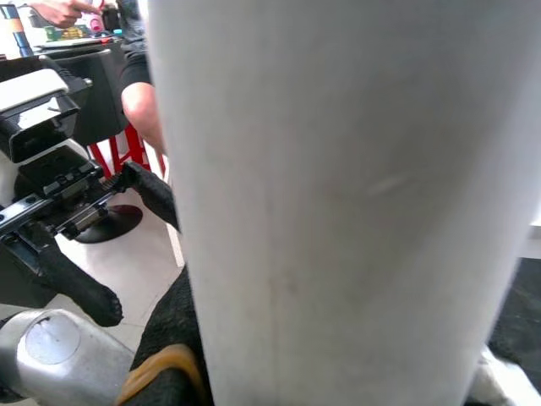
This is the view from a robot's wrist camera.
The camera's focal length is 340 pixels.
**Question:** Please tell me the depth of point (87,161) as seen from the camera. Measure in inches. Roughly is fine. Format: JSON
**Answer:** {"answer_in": 8}

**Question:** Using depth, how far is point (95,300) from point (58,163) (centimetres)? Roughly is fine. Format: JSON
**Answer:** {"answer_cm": 9}

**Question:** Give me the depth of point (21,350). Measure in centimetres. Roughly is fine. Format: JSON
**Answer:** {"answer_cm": 33}

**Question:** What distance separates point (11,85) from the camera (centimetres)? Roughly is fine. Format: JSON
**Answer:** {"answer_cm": 16}

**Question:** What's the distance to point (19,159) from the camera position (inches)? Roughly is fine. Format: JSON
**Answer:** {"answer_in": 7}

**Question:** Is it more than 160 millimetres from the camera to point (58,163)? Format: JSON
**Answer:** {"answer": true}

